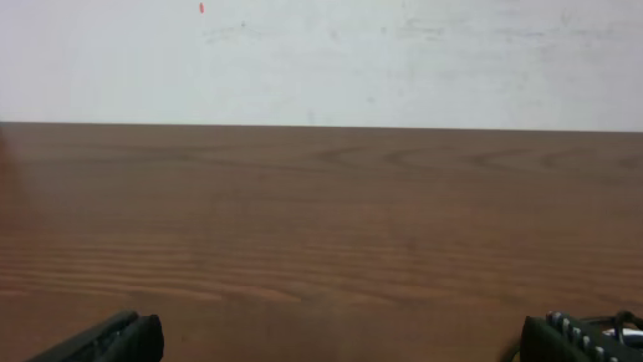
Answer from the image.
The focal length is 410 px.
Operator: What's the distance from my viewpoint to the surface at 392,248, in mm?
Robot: 370 millimetres
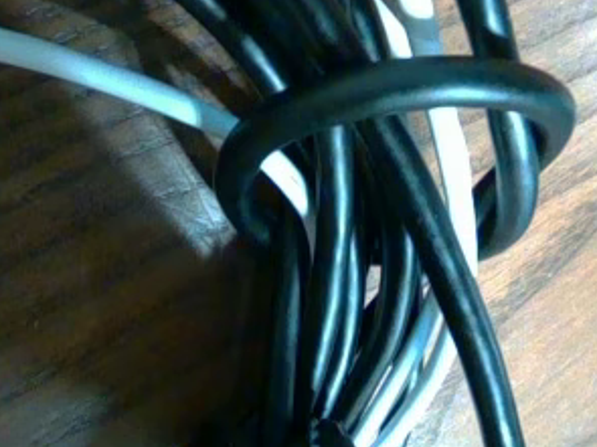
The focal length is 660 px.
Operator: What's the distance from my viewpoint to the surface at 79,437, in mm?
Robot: 91 millimetres
